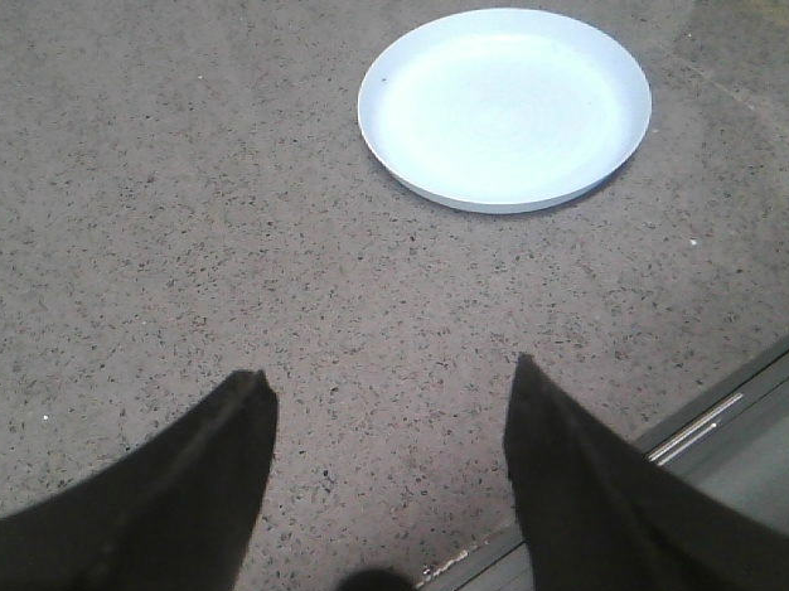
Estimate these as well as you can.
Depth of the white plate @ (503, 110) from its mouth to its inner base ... 15 mm
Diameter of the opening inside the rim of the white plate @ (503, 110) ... 174 mm
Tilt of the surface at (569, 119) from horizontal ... 1 deg
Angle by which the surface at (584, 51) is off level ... 36 deg
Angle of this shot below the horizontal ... 57 deg
